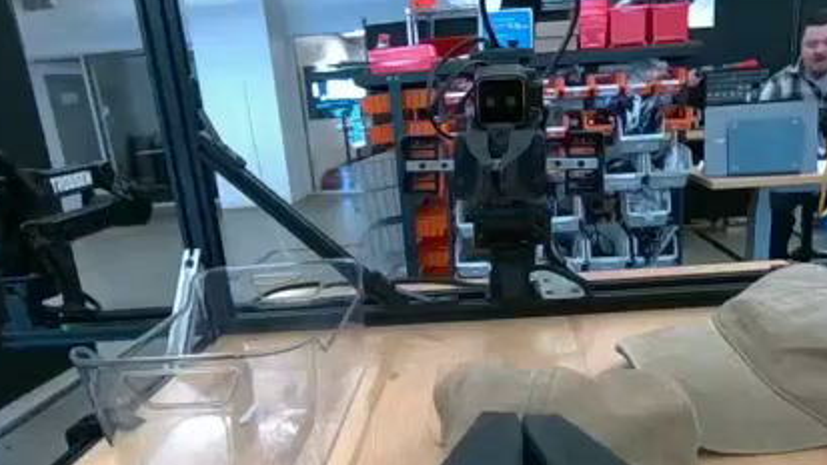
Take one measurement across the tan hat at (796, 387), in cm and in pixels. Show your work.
Real span ≈ 12.6 cm
Edge pixels: (750, 286), (822, 445)
Apparent span = sqrt((822 - 750)^2 + (445 - 286)^2) = 175 px
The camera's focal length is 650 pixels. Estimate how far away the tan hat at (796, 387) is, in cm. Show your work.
Depth = focal length * real span / apparent span = 650 * 12.6 / 175 = 46.8 cm
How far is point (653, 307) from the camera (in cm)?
75.4
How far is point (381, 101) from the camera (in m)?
2.860
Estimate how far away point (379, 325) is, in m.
0.777
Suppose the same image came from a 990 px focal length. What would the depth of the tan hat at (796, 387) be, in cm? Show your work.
Depth = focal length * real span / apparent span = 990 * 12.6 / 175 = 71.3 cm
